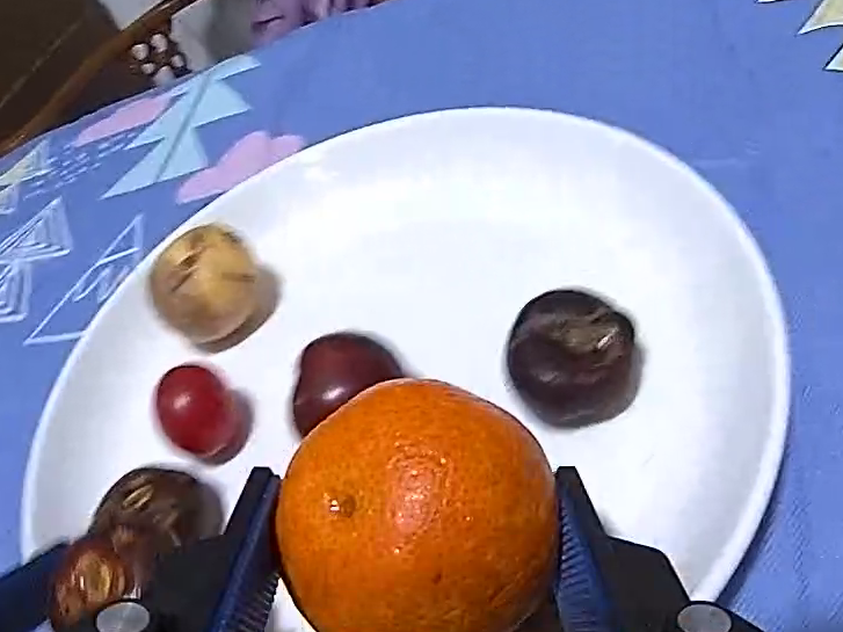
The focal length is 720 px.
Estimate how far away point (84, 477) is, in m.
0.240
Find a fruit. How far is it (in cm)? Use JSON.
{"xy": [415, 506], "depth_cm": 10.2}
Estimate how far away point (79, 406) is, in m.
0.257
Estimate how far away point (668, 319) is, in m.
0.214
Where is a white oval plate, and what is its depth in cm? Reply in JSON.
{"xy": [415, 233], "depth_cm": 28.7}
